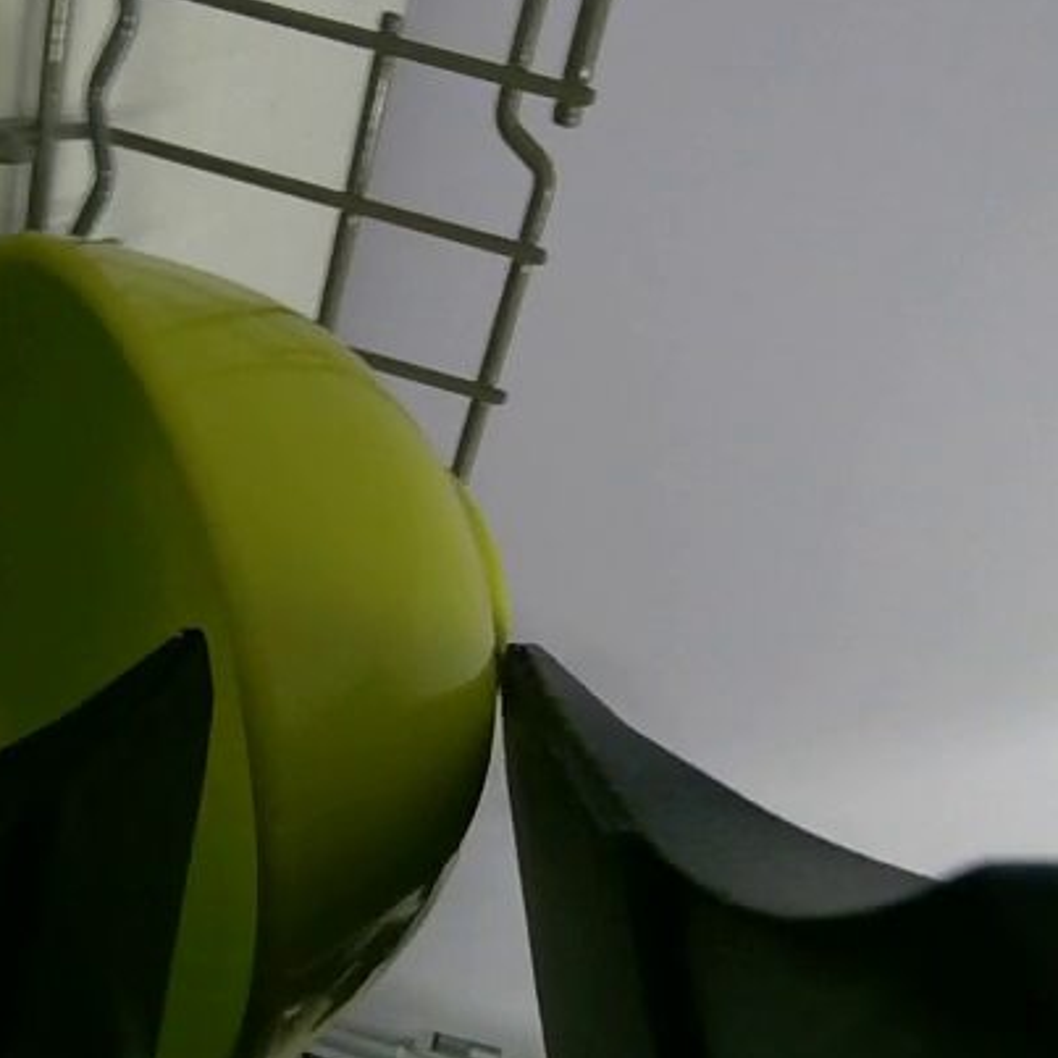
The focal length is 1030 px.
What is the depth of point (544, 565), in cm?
67.5
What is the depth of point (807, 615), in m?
0.66
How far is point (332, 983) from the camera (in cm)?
11.9
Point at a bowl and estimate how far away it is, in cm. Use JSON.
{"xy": [324, 526], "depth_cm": 11.4}
